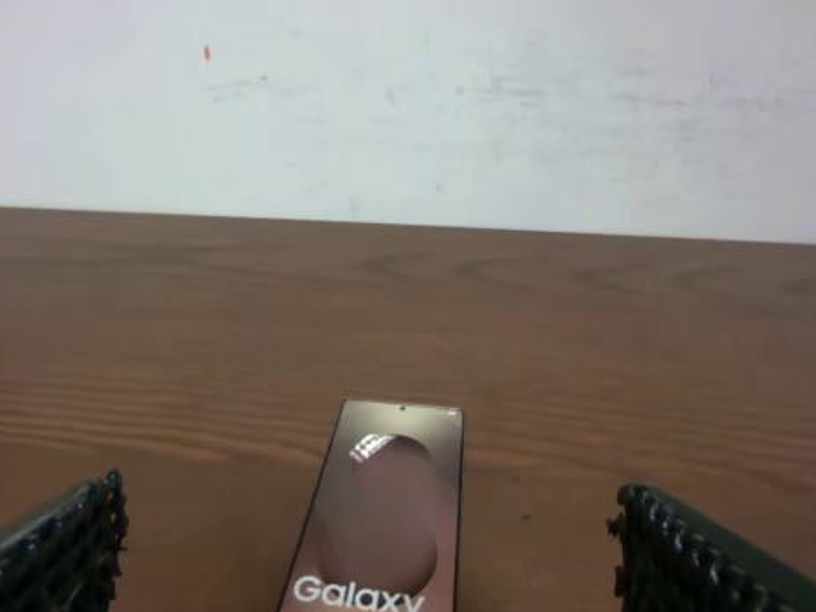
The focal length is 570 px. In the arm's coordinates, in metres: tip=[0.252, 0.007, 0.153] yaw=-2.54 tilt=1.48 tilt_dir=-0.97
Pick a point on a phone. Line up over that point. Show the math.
Phone: at (374, 565)
Going straight down, the gripper lands: below the picture
Error right in the picture: about 0.002 m
Error up in the picture: about 0.098 m
Picture right, in the arm's axes = (cos(yaw), sin(yaw)) = (cos(-2.54), sin(-2.54)) = (-0.824, -0.566)
Picture up, in the arm's axes = (-sin(yaw), cos(yaw)) = (0.566, -0.824)
Move = error right * picture right + error up * picture up = 0.002 * (-0.824, -0.566) + 0.098 * (0.566, -0.824) = (0.054, -0.082) m
Target = tip + move = (0.252, 0.007) + (0.054, -0.082) = (0.306, -0.075) m
Distance to move = sqrt(0.054^2 + (-0.082)^2) = 0.098 m
Lined up already (within 0.02 m)? 0.098 >= 0.02, so no
